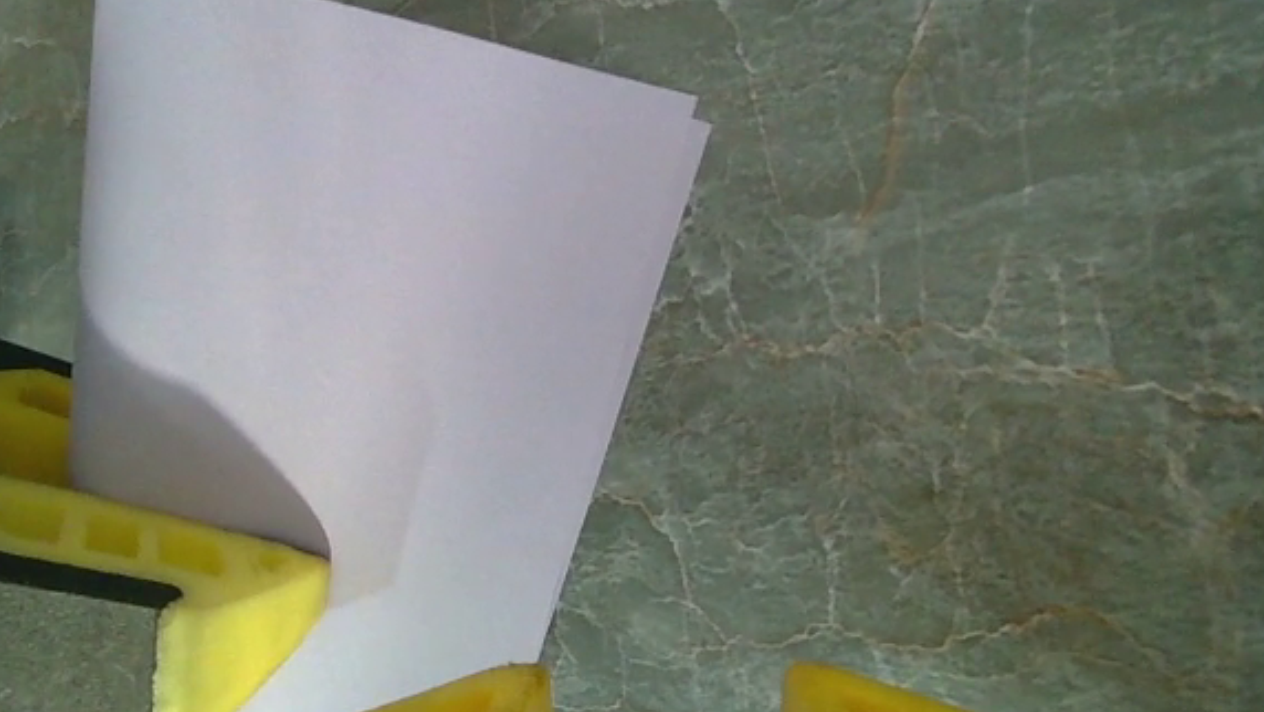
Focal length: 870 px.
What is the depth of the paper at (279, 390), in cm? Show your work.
Real size ≈ 8.7 cm
Endpoints: (80, 338), (598, 473)
Size in the image = √((598 - 80)² + (473 - 338)²) = 535 px
Depth = focal length × real size / size in the image = 870 × 8.7 / 535 = 14.1 cm
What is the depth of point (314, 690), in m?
0.166
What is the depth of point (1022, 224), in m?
0.103
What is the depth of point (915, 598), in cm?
11.3
